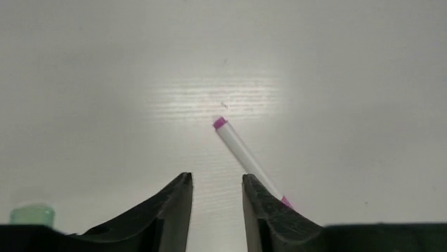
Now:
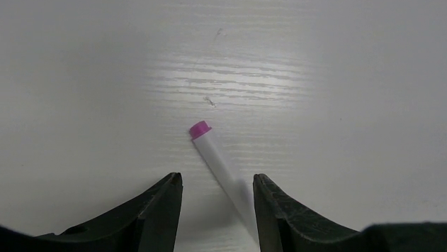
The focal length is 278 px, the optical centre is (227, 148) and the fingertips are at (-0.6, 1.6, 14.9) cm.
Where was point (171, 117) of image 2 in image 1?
[200, 117]
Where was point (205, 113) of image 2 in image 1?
[222, 113]
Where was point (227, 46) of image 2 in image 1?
[232, 69]
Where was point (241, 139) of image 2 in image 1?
[247, 127]
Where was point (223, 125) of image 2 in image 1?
[234, 119]
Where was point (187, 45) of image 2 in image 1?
[206, 71]
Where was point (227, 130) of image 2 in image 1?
[238, 122]
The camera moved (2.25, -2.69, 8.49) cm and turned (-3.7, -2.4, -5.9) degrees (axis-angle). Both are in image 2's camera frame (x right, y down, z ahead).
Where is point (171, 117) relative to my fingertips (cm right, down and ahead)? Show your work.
Match in image 1: (200, 117)
Lens distortion: small
With the camera's turn undone = (200, 117) rotated by (3.7, 2.4, 5.9) degrees = (216, 97)
Parallax in x = 216 − 171 = 45 px
Pixels from centre = 216 − 227 = -11 px
Depth = (focal length × move right − pixels from centre × move ahead) ÷ parallax = (278 × 2.25 − (-11) × 8.49) ÷ 45 = (625.5 − (-93.39)) ÷ 45 = 718.89 ÷ 45 = 16.0 cm
Right of the camera = (x − centre x) × depth ÷ focal length = (171 − 227) × 16.0 ÷ 278 = -3.2 cm
Down from the camera = (y − centre y) × depth ÷ focal length = (117 − 148) × 16.0 ÷ 278 = -1.8 cm
From the fingertips = (right, down, depth) − fingertips = (-3.2, -1.8, 16.0) − (-0.6, 1.6, 14.9) = (-2.6, -3.4, 1.1) cm
Would the fingertips close on that exact spot? no
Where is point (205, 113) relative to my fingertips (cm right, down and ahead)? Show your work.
Match in image 1: (222, 113)
Lens distortion: small
With the camera's turn undone = (222, 113) rotated by (3.7, 2.4, 5.9) degrees = (238, 95)
Parallax in x = 238 − 205 = 33 px
Pixels from centre = 238 − 227 = 11 px
Depth = (focal length × move right − pixels from centre × move ahead) ÷ parallax = (278 × 2.25 − 11 × 8.49) ÷ 33 = (625.5 − 93.39) ÷ 33 = 532.11 ÷ 33 = 16.1 cm
Right of the camera = (x − centre x) × depth ÷ focal length = (205 − 227) × 16.1 ÷ 278 = -1.3 cm
Down from the camera = (y − centre y) × depth ÷ focal length = (113 − 148) × 16.1 ÷ 278 = -2.0 cm
From the fingertips = (right, down, depth) − fingertips = (-1.3, -2.0, 16.1) − (-0.6, 1.6, 14.9) = (-0.7, -3.6, 1.2) cm
Would the fingertips close on that exact spot? no
